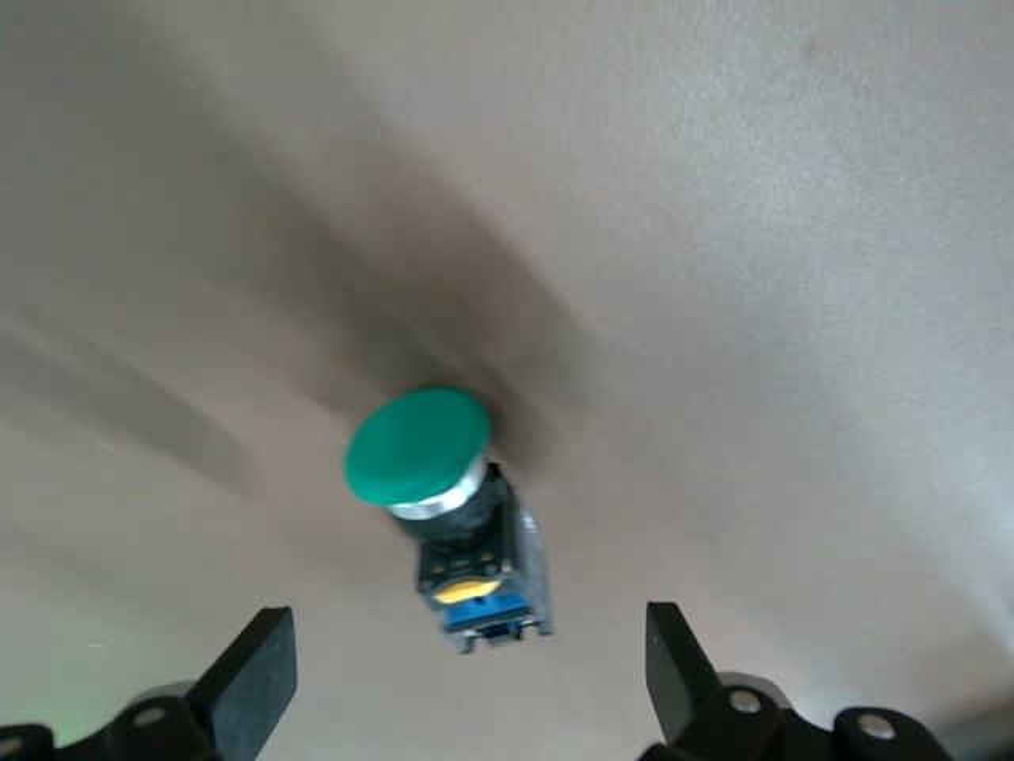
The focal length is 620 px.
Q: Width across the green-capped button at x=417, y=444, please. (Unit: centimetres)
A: Maybe 3.8 cm.
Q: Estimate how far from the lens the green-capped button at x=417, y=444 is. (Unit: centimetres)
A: The green-capped button at x=417, y=444 sits about 15.4 cm away.
